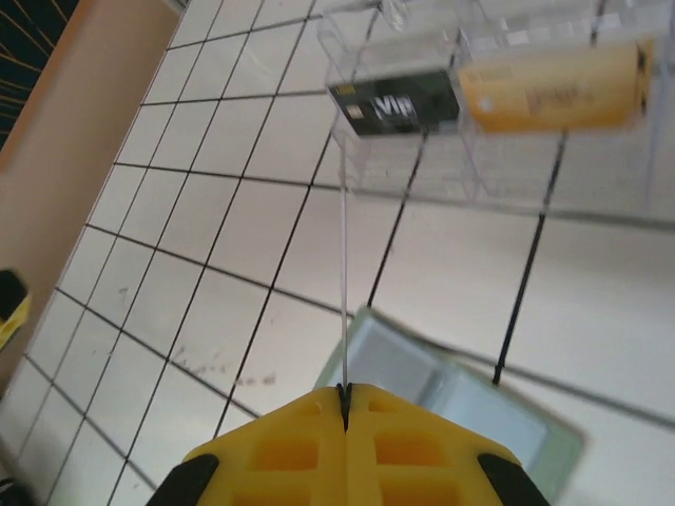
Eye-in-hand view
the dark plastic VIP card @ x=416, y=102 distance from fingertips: 23.2 cm.
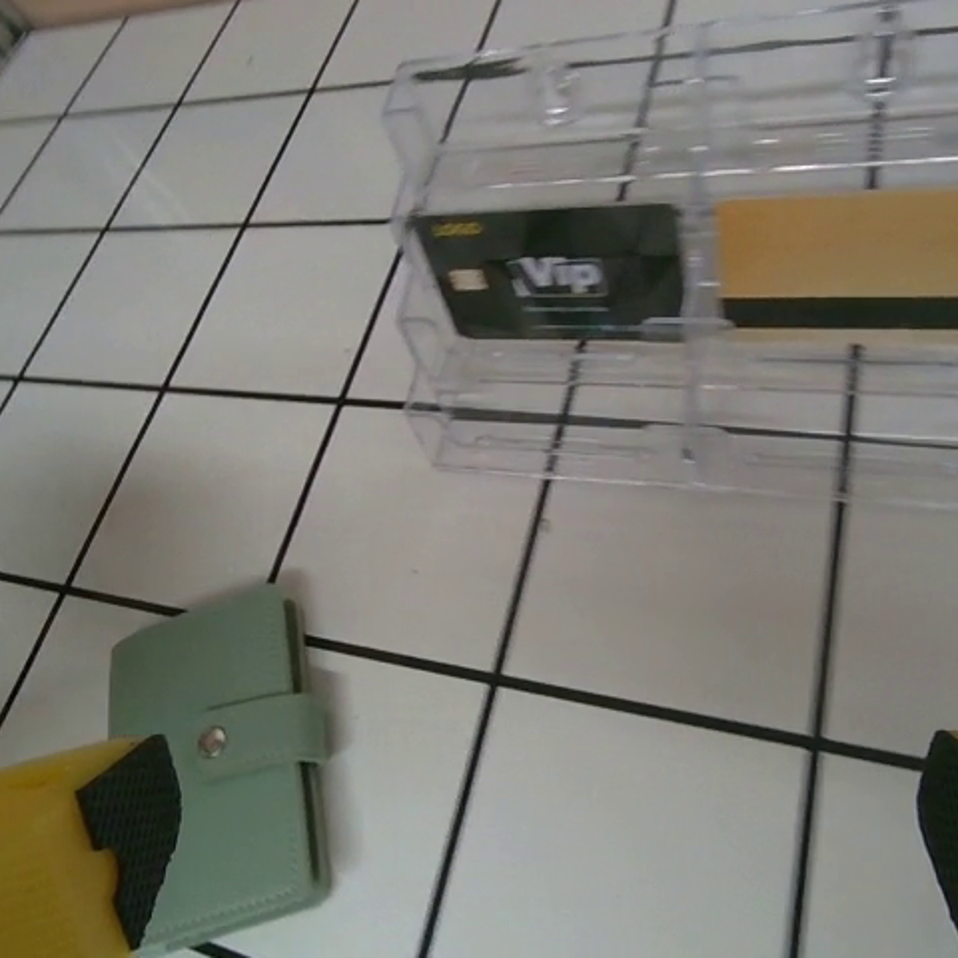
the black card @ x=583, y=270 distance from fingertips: 19.0 cm.
